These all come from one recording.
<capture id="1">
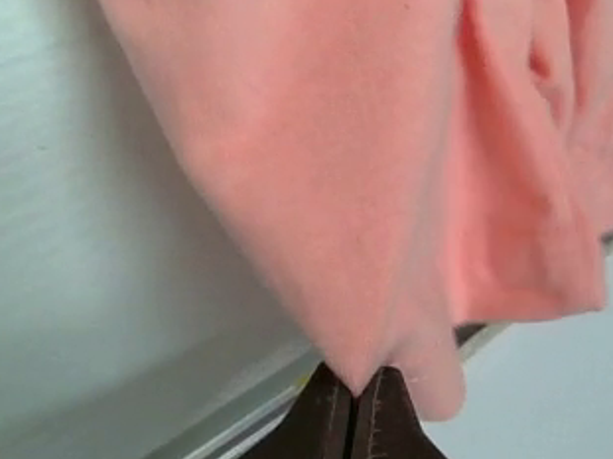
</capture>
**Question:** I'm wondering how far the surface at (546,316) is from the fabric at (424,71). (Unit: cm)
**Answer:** 7.9 cm.

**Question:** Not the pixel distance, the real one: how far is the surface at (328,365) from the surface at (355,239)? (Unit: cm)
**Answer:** 2.4 cm.

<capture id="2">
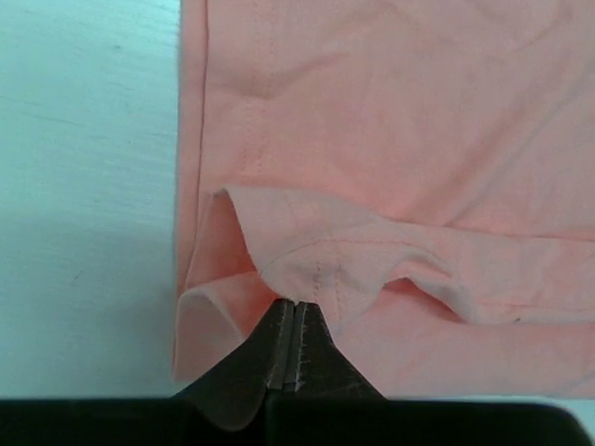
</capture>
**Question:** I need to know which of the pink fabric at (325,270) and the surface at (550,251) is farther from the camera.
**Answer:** The surface at (550,251).

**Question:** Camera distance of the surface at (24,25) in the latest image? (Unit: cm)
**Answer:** 18.7 cm.

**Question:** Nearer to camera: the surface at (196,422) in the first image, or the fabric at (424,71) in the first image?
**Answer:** The fabric at (424,71) in the first image.

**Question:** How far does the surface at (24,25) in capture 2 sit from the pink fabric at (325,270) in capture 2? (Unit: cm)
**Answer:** 14.0 cm.

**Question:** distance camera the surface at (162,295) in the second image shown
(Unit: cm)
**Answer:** 21.4 cm.

